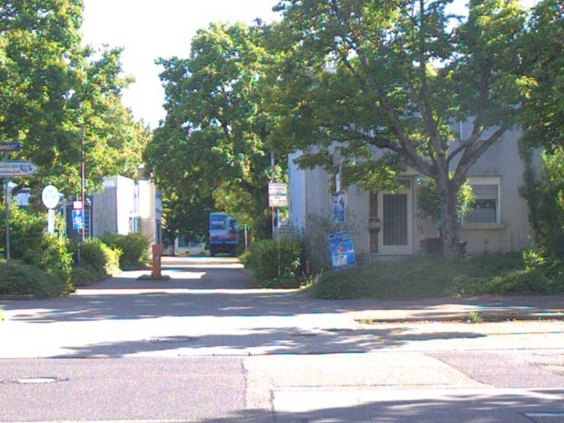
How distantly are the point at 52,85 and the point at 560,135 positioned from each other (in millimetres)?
15589

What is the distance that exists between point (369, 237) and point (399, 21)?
941 centimetres

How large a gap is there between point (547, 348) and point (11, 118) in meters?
16.1

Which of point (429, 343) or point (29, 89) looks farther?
point (29, 89)

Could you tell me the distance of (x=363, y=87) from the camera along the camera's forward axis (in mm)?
28904

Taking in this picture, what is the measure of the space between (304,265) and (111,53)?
1369 cm

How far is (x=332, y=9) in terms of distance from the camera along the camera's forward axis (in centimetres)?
2931

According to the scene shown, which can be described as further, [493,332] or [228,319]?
[228,319]

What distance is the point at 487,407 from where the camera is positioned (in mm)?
10343

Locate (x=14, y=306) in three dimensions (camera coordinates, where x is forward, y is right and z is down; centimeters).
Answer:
(2423, -556, 188)

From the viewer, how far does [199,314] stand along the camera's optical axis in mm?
22498

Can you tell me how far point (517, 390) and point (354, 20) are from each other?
1822 centimetres

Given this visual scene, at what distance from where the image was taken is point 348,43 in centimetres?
2822

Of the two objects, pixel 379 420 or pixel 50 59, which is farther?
pixel 50 59

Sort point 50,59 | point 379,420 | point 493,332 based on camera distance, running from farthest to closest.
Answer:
point 50,59
point 493,332
point 379,420

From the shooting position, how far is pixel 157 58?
61453 millimetres

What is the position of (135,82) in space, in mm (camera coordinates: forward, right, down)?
(46564, -5839, -4904)

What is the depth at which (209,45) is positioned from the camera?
5930 centimetres

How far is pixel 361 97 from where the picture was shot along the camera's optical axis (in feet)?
89.3

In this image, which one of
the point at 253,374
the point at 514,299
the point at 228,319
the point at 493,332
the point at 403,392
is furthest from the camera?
the point at 514,299

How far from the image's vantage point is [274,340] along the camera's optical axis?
18.0 meters

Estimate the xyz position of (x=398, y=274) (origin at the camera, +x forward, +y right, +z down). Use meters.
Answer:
(26.76, 2.67, 1.37)

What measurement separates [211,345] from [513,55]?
1553 centimetres
